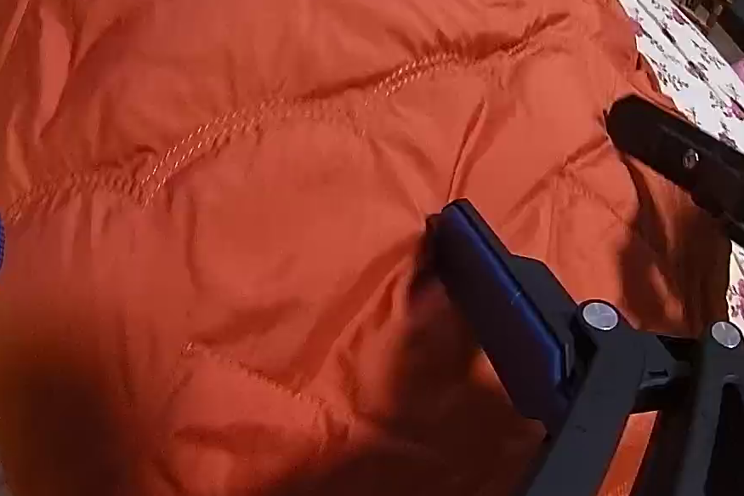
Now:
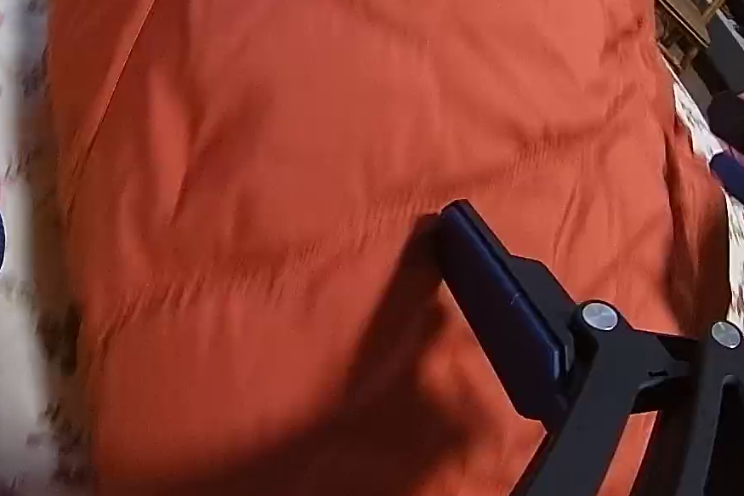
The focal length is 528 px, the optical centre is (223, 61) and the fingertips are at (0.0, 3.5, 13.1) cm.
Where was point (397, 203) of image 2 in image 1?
[261, 104]
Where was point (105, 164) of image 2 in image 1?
[4, 98]
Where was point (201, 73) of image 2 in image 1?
out of view
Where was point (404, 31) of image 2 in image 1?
out of view
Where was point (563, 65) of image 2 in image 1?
out of view
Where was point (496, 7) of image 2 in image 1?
out of view
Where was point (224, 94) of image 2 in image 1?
[100, 15]
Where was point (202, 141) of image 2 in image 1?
[79, 58]
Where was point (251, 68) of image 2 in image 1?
out of view
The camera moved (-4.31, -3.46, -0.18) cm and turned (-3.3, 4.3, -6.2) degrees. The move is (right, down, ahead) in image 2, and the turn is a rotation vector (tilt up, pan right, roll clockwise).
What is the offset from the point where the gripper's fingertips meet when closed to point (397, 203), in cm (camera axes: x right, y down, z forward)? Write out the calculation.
Match in image 1: (261, 104)
Lens distortion: small
Corrected for the turn = (261, 104) rotated by (3.3, -4.3, 6.2) degrees = (218, 75)
Shift in x = 218 − 397 = -179 px
Pixels from centre = 218 − 223 = -5 px
Depth = (focal length × move right − pixels from centre × move ahead) / shift = (528 × (-4.31) − (-5) × (-0.18)) / (-179) = (-2275.68 − 0.9) / (-179) = -2276.58 / (-179) = 12.7 cm
Right of the camera ≈ 4.5 cm
Down from the camera ≈ 3.7 cm
From the fingertips = (right, down, depth) − fingertips = (4.5, 3.7, 12.7) − (0.0, 3.5, 13.1) = (4.5, 0.2, -0.4) cm
Between the fingers? maybe
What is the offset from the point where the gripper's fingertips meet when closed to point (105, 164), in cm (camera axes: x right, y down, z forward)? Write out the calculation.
Match in image 1: (4, 98)
Lens distortion: small
Corrected for the turn = (4, 98) rotated by (3.3, -4.3, 6.2) degrees = (-45, 41)
Shift in x = -45 − 105 = -150 px
Pixels from centre = -45 − 223 = -268 px
Depth = (focal length × move right − pixels from centre × move ahead) / shift = (528 × (-4.31) − (-268) × (-0.18)) / (-150) = (-2275.68 − 48.24) / (-150) = -2323.92 / (-150) = 15.5 cm
Right of the camera ≈ -3.6 cm
Down from the camera ≈ 3.1 cm
From the fingertips = (right, down, depth) − fingertips = (-3.6, 3.1, 15.5) − (0.0, 3.5, 13.1) = (-3.6, -0.4, 2.4) cm
Between the fingers? no
